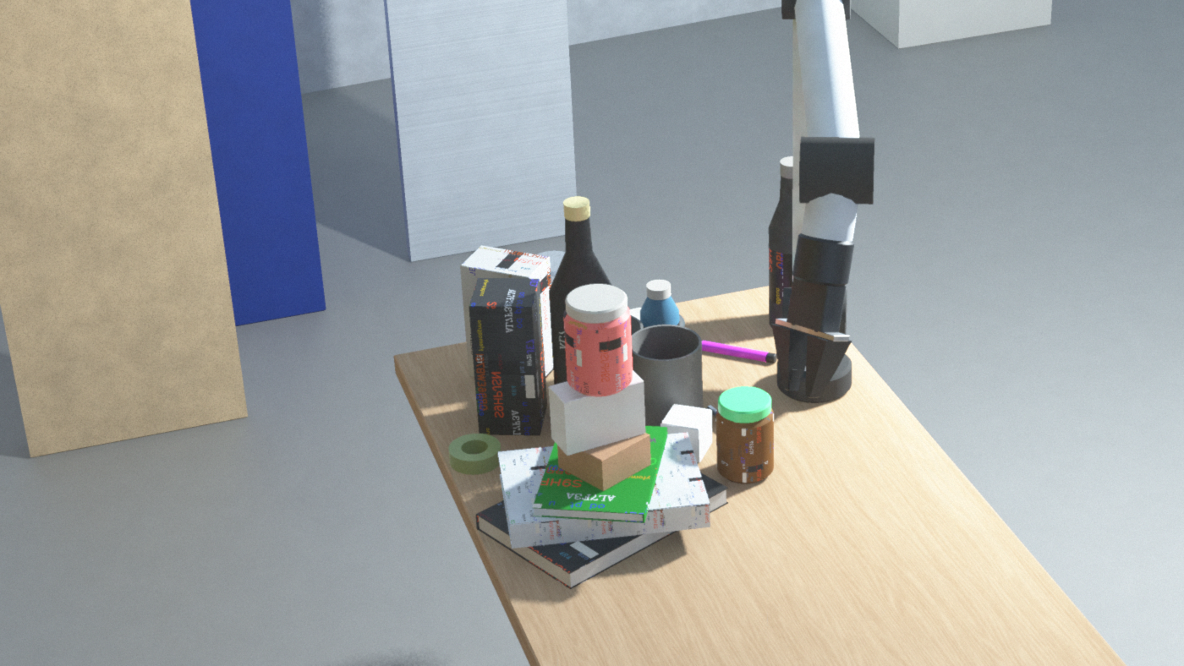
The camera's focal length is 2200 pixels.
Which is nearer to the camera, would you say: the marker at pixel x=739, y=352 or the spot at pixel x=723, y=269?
The marker at pixel x=739, y=352.
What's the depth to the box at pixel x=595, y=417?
7.9 feet.
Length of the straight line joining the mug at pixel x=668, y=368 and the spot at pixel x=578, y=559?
1.0 feet.
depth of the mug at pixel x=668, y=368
8.5 feet.
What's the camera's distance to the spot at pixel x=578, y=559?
7.8 feet.
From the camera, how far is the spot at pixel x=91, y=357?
12.4 feet.
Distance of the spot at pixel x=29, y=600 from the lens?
11.3 feet.
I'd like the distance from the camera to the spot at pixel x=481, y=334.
8.5 feet.
